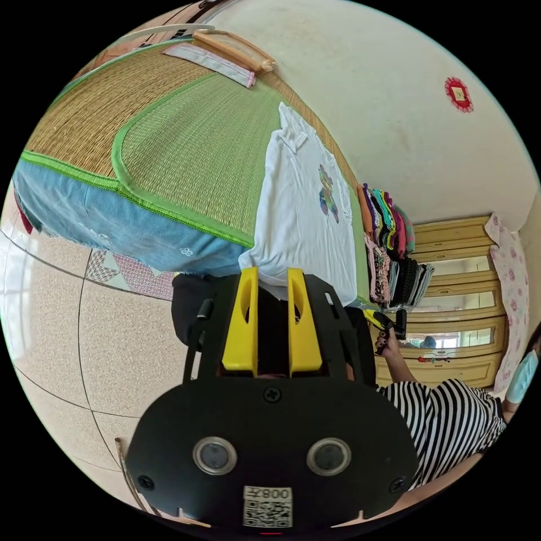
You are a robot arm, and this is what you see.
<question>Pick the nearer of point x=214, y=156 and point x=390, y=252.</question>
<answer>The nearer one is point x=214, y=156.</answer>
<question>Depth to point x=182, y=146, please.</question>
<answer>Roughly 0.236 m.</answer>
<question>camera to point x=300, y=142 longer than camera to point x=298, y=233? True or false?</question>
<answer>True</answer>
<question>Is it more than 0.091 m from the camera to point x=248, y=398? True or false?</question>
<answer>False</answer>
